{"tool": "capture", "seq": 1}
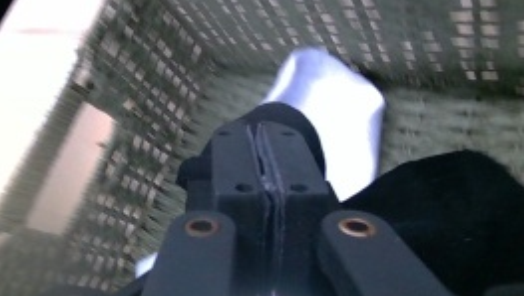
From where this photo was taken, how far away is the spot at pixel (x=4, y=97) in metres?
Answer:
About 0.402 meters from the camera.
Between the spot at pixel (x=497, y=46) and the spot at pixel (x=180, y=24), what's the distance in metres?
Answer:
Estimated: 0.195 meters.
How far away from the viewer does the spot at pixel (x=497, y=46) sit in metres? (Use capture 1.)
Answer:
I'd estimate 0.214 meters.
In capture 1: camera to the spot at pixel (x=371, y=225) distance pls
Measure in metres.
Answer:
Roughly 0.073 meters from the viewpoint.
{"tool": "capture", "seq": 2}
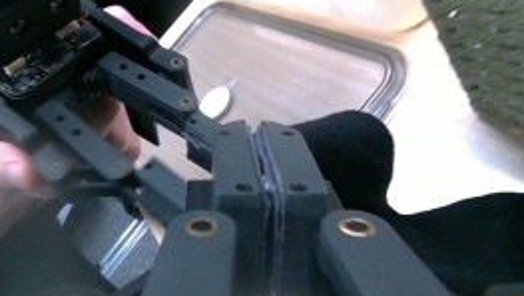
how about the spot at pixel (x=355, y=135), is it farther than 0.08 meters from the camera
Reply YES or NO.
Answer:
YES
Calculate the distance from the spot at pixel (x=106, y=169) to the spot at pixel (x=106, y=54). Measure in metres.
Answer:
I get 0.062 meters.
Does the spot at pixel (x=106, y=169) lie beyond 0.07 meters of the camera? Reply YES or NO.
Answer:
YES
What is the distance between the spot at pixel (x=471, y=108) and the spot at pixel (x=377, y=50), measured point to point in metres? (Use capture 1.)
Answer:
Close to 0.058 meters.
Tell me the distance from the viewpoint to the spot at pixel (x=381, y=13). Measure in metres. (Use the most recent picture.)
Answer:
Its depth is about 0.297 meters.
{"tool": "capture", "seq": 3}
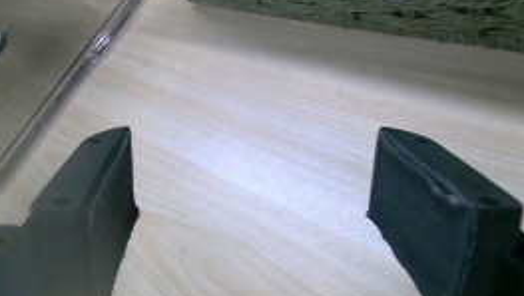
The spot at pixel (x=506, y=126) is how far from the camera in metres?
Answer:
Close to 0.158 meters.
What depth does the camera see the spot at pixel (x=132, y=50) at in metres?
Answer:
Around 0.270 meters.
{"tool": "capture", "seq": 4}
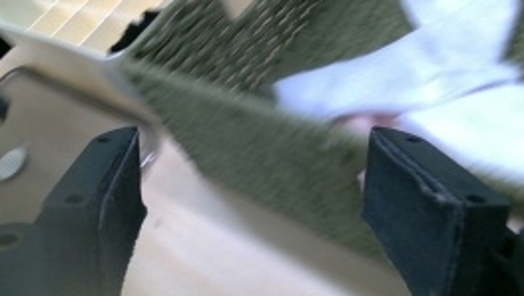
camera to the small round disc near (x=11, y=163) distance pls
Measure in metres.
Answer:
Somewhere near 0.404 meters.
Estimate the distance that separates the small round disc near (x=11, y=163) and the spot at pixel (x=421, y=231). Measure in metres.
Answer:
Roughly 0.425 meters.
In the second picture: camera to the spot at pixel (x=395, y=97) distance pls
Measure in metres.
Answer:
Somewhere near 0.283 meters.
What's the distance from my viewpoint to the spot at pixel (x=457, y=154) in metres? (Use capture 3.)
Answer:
That's 0.160 meters.
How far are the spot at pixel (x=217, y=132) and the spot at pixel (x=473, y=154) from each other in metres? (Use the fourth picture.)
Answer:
Close to 0.137 meters.
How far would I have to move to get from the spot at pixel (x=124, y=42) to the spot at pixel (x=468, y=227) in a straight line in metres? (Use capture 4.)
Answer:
Just about 0.326 meters.
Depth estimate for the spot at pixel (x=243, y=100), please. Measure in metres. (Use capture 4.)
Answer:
About 0.190 meters.
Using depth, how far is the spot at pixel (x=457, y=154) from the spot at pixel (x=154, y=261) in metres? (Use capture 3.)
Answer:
I'd say 0.128 meters.
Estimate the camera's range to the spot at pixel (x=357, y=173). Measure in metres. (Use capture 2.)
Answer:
0.156 meters from the camera.
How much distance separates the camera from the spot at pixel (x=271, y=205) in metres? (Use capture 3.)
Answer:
The camera is 0.179 meters from the spot at pixel (x=271, y=205).
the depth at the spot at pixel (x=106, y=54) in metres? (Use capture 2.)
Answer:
Maybe 0.184 meters.
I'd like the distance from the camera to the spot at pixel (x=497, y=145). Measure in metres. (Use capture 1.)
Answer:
It's 0.234 meters away.
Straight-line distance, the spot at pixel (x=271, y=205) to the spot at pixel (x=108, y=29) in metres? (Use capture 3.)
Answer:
Looks like 0.190 meters.
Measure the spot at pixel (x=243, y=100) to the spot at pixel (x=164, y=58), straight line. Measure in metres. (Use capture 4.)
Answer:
~0.096 meters
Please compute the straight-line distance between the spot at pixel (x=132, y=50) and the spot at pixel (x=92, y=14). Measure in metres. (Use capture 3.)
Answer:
I get 0.071 meters.
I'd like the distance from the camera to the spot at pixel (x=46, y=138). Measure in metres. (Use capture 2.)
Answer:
The spot at pixel (x=46, y=138) sits about 0.158 meters away.
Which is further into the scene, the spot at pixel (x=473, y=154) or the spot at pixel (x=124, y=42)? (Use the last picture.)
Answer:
The spot at pixel (x=124, y=42) is more distant.
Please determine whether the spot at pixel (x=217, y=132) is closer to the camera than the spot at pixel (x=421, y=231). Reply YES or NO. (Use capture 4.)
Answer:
NO
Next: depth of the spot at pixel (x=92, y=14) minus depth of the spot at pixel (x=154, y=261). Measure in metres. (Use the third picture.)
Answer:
Close to 0.124 meters.
